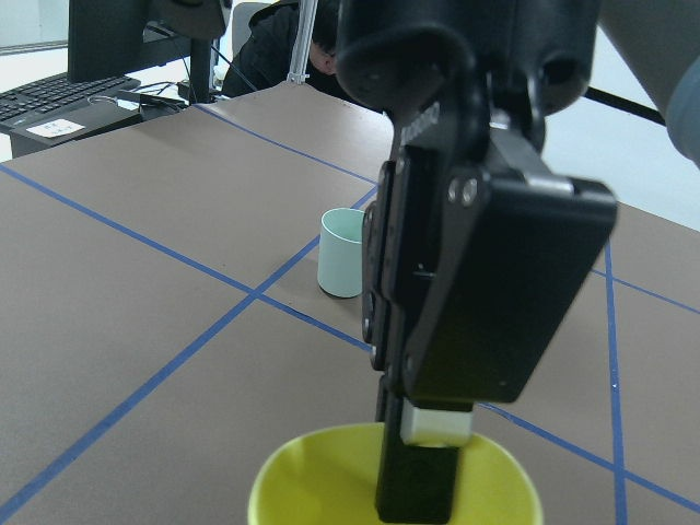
What's the camera's distance to the spot at 478,155?
The camera is separated from the spot at 478,155 by 12.1 centimeters.
Tell me how far it is between the spot at 360,276 and the spot at 225,360.
The distance separating the spot at 360,276 and the spot at 225,360 is roughly 17.6 centimeters.
How far back from the lens is the spot at 225,360?
The distance between the lens and the spot at 225,360 is 47.1 centimeters.
how far is the spot at 427,426 from the spot at 478,155 in real life
The vector from the spot at 478,155 to the spot at 427,426 has a length of 7.7 centimeters.
Estimate how far from the lens the spot at 427,426 is.
The picture puts the spot at 427,426 at a depth of 14.6 centimeters.
Estimate the real-world distance between the spot at 42,130 and the spot at 233,364.
As the crow flies, the spot at 42,130 to the spot at 233,364 is 63.0 centimeters.
